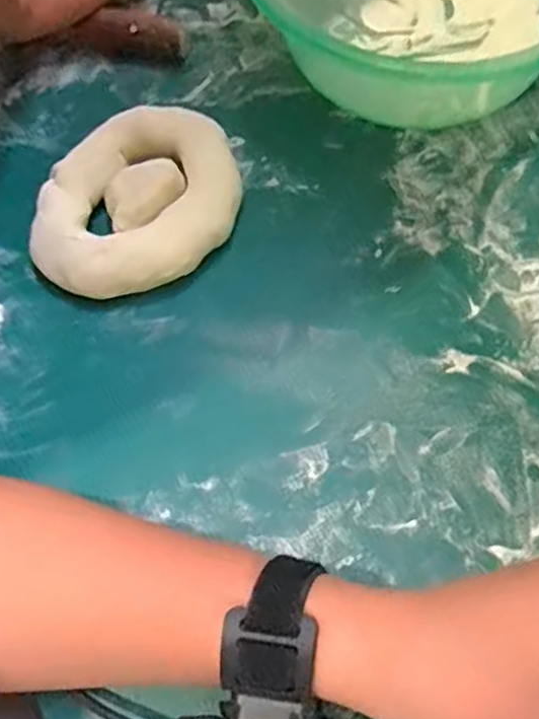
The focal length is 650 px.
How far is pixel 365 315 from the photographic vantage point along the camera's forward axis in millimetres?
387

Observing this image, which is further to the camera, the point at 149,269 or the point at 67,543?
the point at 149,269

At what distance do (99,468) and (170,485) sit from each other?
41mm

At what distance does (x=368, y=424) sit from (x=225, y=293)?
11.9 cm

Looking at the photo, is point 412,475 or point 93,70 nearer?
point 412,475

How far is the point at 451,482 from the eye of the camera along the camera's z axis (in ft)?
1.112

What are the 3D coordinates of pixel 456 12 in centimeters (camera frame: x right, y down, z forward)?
(13.7, -25.1, 49.1)

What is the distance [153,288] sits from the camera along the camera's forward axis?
403 mm

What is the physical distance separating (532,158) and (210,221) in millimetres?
218

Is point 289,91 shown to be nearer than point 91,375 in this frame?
No

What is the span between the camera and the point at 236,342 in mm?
386

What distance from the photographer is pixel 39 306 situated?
0.406 meters

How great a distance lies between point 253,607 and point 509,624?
0.093m

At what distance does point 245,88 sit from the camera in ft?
1.563

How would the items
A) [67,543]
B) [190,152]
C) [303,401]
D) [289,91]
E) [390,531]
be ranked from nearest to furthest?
[67,543]
[390,531]
[303,401]
[190,152]
[289,91]

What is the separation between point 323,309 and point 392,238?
66 mm

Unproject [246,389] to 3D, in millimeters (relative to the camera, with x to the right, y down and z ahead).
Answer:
(-13, 18, 371)

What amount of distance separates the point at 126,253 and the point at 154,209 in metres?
0.038

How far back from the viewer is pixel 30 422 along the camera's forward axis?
0.370 metres

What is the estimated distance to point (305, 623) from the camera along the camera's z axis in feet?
0.769

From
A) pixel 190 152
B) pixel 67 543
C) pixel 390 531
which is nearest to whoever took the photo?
pixel 67 543

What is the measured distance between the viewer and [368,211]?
0.420 meters

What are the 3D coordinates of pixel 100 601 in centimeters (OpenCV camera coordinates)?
(-6.8, 9.8, 25.8)
